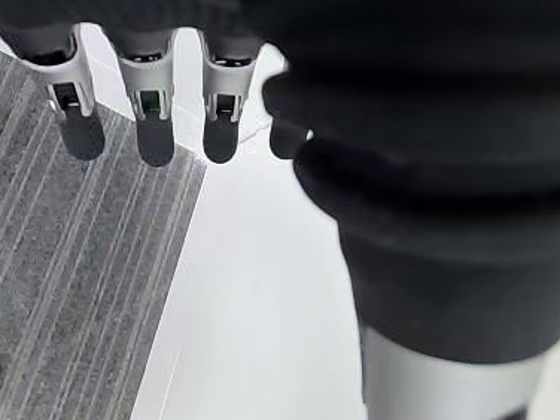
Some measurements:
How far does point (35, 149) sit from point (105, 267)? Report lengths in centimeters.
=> 17.6 centimeters
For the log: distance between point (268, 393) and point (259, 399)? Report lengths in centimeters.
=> 1.4 centimeters
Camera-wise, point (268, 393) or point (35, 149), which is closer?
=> Point (268, 393)
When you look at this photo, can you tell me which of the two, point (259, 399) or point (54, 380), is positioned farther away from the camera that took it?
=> Point (54, 380)
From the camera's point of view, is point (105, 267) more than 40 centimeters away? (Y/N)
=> Y
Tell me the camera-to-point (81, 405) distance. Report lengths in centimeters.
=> 55.7 centimeters
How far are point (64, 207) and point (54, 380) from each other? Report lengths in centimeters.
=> 21.2 centimeters
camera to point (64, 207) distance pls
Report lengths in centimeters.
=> 56.4 centimeters
